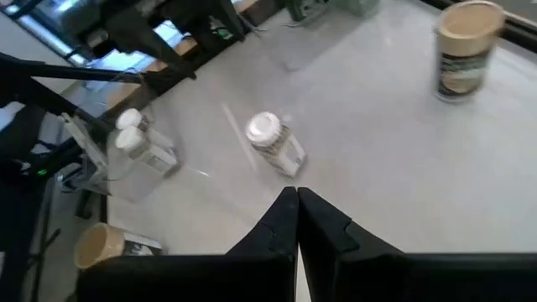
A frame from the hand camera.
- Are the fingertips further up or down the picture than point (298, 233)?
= up
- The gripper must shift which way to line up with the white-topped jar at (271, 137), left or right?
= left
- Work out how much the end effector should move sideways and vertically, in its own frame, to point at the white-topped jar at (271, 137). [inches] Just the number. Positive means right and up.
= -0.4, -1.7
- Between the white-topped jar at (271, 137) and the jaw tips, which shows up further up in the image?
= the white-topped jar at (271, 137)
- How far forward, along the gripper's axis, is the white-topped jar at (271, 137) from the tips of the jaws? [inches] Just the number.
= 8.5
